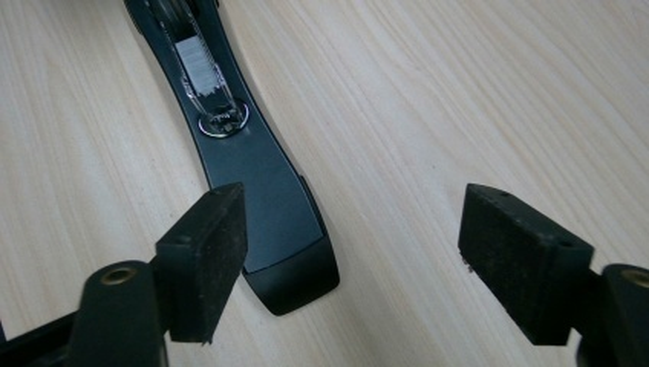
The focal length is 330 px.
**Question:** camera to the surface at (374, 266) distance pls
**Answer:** 18.3 cm

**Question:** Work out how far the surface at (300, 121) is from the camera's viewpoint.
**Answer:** 20.2 cm

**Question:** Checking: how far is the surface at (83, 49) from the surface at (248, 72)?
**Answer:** 10.6 cm

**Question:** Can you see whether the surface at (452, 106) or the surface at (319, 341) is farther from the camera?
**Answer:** the surface at (452, 106)

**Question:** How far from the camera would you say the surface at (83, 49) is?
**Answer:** 20.9 cm

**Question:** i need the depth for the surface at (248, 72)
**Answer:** 20.9 cm

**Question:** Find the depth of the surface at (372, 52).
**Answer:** 21.6 cm

